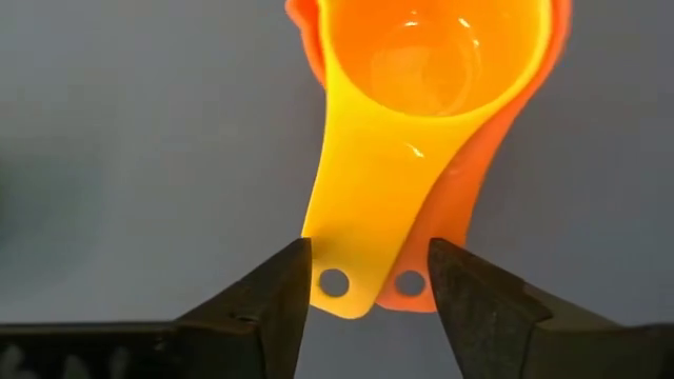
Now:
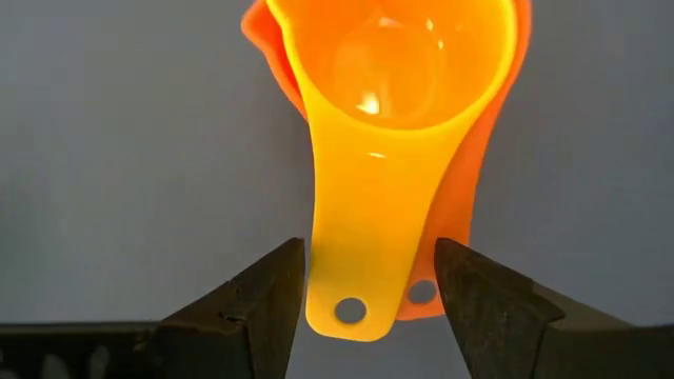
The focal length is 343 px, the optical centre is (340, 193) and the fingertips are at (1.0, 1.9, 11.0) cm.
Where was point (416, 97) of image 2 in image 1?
[445, 91]
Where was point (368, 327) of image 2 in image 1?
[350, 303]
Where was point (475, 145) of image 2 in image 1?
[487, 142]
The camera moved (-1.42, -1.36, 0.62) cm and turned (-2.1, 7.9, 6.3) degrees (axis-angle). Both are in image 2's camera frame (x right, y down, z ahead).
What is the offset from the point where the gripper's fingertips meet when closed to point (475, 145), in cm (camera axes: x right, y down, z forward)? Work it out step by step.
Same point in image 1: (487, 142)
Lens distortion: small
Without the rotation = (487, 142) rotated by (2.1, -7.9, -6.3) degrees = (428, 119)
Disparity in x = 428 - 475 = -47 px
Pixels from centre = 428 - 340 = 88 px
Depth = (focal length * move right - pixels from centre * move ahead) / disparity = (343 * (-1.42) - 88 * 0.62) / (-47) = (-487.06 - 54.56) / (-47) = -541.62 / (-47) = 11.5 cm
Right of the camera = (x - centre x) * depth / focal length = (475 - 340) * 11.5 / 343 = 4.5 cm
Down from the camera = (y - centre y) * depth / focal length = (145 - 193) * 11.5 / 343 = -1.6 cm
From the fingertips = (right, down, depth) - fingertips = (4.5, -1.6, 11.5) - (1.0, 1.9, 11.0) = (3.5, -3.5, 0.5) cm
Between the fingers? no
